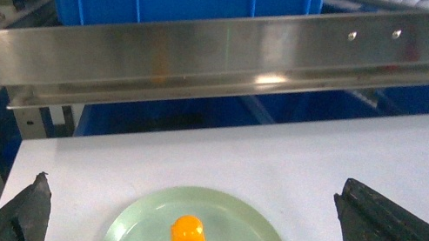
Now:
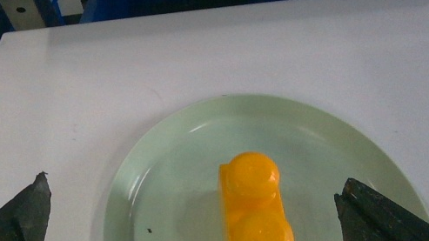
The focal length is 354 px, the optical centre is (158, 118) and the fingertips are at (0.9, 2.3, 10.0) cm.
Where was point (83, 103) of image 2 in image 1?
[80, 190]
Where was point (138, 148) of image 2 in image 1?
[120, 218]
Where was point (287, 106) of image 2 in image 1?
[215, 194]
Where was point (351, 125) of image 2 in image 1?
[251, 206]
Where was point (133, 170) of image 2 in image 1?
[117, 233]
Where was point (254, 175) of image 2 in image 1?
[188, 226]
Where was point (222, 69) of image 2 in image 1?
[176, 170]
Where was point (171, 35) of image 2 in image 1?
[143, 147]
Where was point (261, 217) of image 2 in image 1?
out of view
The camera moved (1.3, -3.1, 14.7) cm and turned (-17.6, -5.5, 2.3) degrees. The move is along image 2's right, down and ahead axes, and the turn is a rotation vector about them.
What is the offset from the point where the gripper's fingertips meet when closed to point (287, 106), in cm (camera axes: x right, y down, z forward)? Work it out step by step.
Same point in image 1: (215, 194)
Lens distortion: small
Corrected for the turn = (215, 194) rotated by (17.6, 5.5, -2.3) degrees = (250, 81)
Disparity in x = 250 − 287 = -37 px
Pixels from centre = 250 − 158 = 92 px
Depth = (focal length × move right − pixels from centre × move ahead) ÷ disparity = (354 × 1.3 − 92 × 14.7) ÷ (-37) = (460.2 − 1352.4) ÷ (-37) = -892.2 ÷ (-37) = 24.1 cm
Right of the camera = (x − centre x) × depth ÷ focal length = (287 − 158) × 24.1 ÷ 354 = 8.8 cm
Down from the camera = (y − centre y) × depth ÷ focal length = (106 − 118) × 24.1 ÷ 354 = -0.8 cm
Offset = (right, down, depth) − fingertips = (8.8, -0.8, 24.1) − (0.9, 2.3, 10.0) = (7.9, -3.1, 14.1) cm
Between the fingers? no
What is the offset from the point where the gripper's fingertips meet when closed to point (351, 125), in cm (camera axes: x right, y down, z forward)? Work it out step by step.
Same point in image 1: (251, 206)
Lens distortion: small
Corrected for the turn = (251, 206) rotated by (17.6, 5.5, -2.3) degrees = (287, 92)
Disparity in x = 287 − 351 = -64 px
Pixels from centre = 287 − 158 = 129 px
Depth = (focal length × move right − pixels from centre × move ahead) ÷ disparity = (354 × 1.3 − 129 × 14.7) ÷ (-64) = (460.2 − 1896.3) ÷ (-64) = -1436.1 ÷ (-64) = 22.4 cm
Right of the camera = (x − centre x) × depth ÷ focal length = (351 − 158) × 22.4 ÷ 354 = 12.2 cm
Down from the camera = (y − centre y) × depth ÷ focal length = (125 − 118) × 22.4 ÷ 354 = 0.4 cm
Offset = (right, down, depth) − fingertips = (12.2, 0.4, 22.4) − (0.9, 2.3, 10.0) = (11.3, -1.9, 12.4) cm
Between the fingers? no
